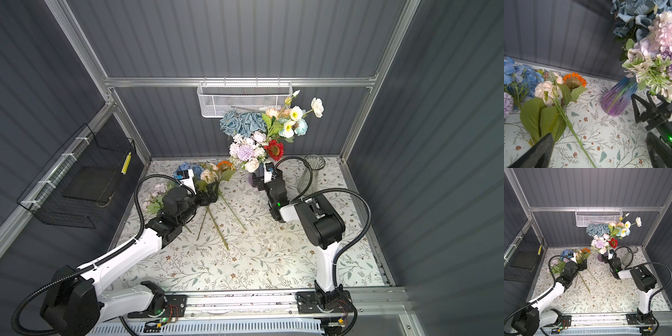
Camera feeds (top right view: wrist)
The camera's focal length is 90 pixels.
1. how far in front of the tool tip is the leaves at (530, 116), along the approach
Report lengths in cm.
12.6
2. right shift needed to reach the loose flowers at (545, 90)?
Nope.
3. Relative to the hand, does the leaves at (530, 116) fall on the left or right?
left
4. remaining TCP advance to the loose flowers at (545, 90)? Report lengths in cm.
20.2
